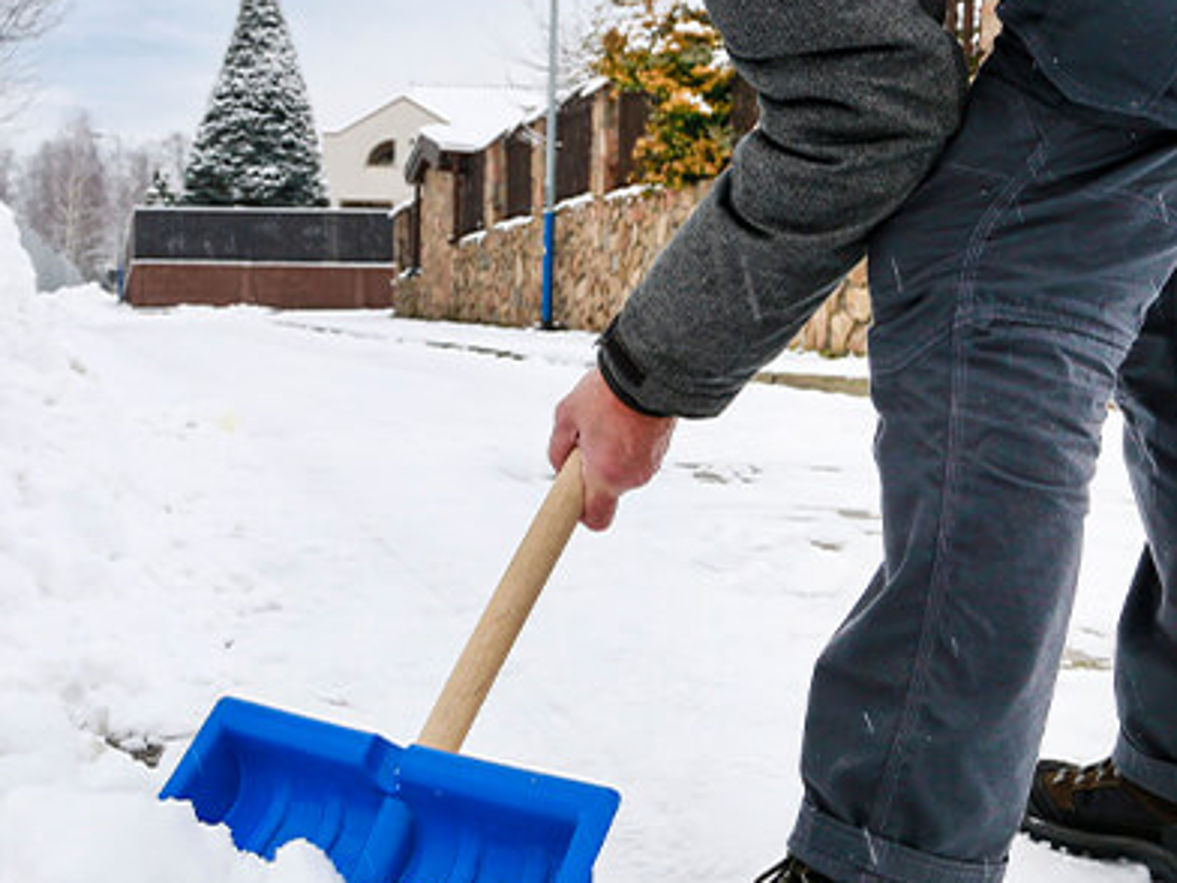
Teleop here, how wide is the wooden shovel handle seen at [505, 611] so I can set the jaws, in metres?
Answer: That'd be about 0.029 m.
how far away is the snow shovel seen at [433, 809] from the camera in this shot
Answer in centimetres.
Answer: The snow shovel seen at [433, 809] sits about 160.7 cm away.
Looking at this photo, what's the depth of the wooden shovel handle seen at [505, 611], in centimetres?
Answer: Roughly 169.2 cm.
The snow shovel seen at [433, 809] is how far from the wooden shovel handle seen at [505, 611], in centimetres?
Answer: They're about 17.8 cm apart.
